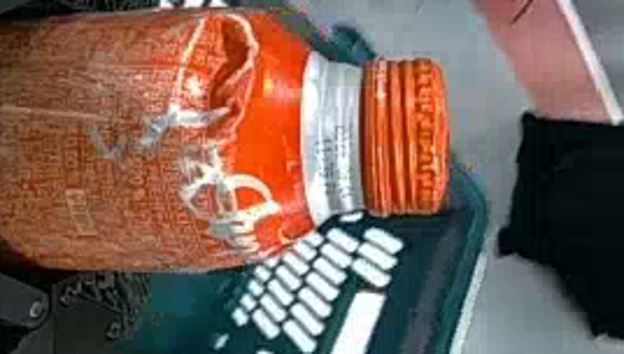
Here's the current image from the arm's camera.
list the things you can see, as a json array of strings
["orange bottle with an orange cap", "dark teal object with rows of white rectangles", "black object", "pinkish object", "grey surface"]

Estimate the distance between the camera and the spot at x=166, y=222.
About 0.129 metres.

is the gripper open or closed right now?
it's hard to tell, since the jaws aren't clearly visible in this view.

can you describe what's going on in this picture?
a big orange bottle with a ridged orange cap and a silvery band around its neck lies sideways across the view. behind it is a dark teal thing with rows of white rectangular shapes, sitting on a grey surface. there's also a black object on the right and something pinkish in the top right corner.

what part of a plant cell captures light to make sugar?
the chloroplast

